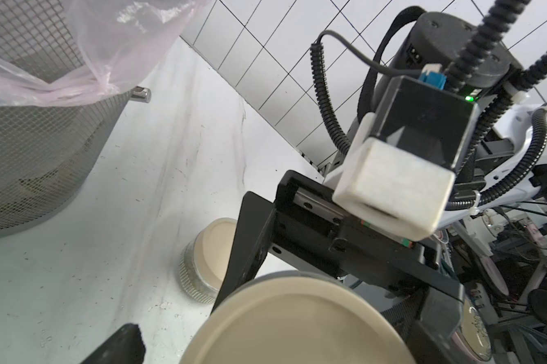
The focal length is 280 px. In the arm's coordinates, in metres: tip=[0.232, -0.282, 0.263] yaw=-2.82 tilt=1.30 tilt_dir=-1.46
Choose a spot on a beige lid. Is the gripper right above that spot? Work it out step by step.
Beige lid: pixel (294, 354)
Going straight down, the gripper lands at: (269, 335)
Offset right in the picture ≈ 0.003 m
Offset up in the picture ≈ -0.006 m
Picture right, in the arm's axes = (cos(yaw), sin(yaw)) = (cos(-2.82), sin(-2.82)) = (-0.949, -0.316)
Picture up, in the arm's axes = (-sin(yaw), cos(yaw)) = (0.316, -0.949)
Move = offset right × picture right + offset up × picture up = 0.003 × (-0.949, -0.316) + (-0.006) × (0.316, -0.949) = (-0.005, 0.005) m
Goal = tip + move = (0.232, -0.282) + (-0.005, 0.005) = (0.227, -0.277) m
Distance to move = √((-0.005)² + 0.005²) = 0.007 m
Lined up (within 0.02 m)? 0.007 < 0.02, so yes
